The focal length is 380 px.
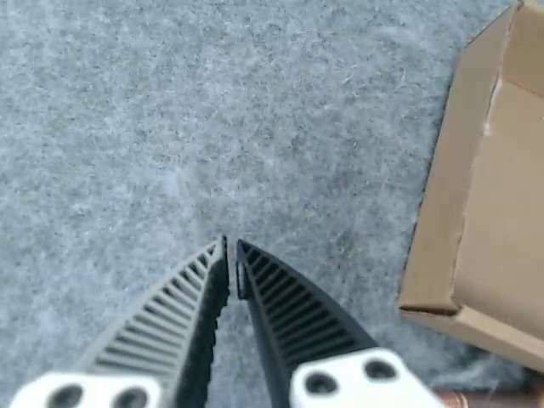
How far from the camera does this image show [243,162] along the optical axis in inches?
7.00

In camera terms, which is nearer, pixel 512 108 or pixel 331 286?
pixel 331 286

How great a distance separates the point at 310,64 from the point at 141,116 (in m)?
0.091

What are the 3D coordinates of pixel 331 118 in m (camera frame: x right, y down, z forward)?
(0.031, -0.043, 0.195)

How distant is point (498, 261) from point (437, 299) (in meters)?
0.069

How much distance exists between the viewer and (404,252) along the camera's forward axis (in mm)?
178

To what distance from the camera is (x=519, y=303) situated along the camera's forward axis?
180mm

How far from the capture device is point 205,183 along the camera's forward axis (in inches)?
6.74

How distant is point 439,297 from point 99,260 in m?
0.130

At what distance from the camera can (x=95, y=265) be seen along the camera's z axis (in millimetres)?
152

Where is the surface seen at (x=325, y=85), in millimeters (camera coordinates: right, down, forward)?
(28, -62, 200)

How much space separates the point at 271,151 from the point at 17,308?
121 millimetres

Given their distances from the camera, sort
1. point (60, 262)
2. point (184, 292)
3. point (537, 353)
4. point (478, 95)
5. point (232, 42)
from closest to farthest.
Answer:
1. point (184, 292)
2. point (537, 353)
3. point (60, 262)
4. point (478, 95)
5. point (232, 42)

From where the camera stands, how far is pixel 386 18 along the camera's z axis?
0.731 ft

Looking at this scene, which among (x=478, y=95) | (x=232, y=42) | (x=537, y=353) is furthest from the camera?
(x=232, y=42)

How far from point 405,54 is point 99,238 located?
0.186 meters

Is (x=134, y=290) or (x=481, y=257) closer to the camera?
(x=134, y=290)

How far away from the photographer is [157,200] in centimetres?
16.5

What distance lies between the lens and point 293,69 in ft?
0.654

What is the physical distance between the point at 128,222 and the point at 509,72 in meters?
0.219

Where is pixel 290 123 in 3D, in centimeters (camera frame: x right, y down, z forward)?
(1.0, -4.0, 18.9)

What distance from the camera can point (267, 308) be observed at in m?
0.097
